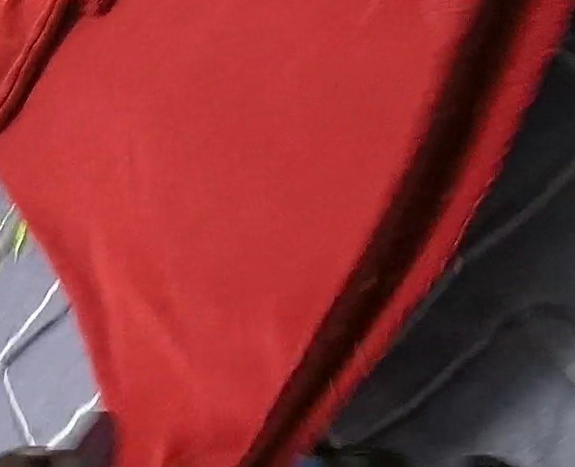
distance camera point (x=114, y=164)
25.6 cm
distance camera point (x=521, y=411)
14.3 cm
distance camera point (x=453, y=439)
15.2 cm
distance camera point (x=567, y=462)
13.3 cm
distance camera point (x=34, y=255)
29.0 cm
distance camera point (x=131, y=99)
25.8 cm
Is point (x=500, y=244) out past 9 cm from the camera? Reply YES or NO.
YES
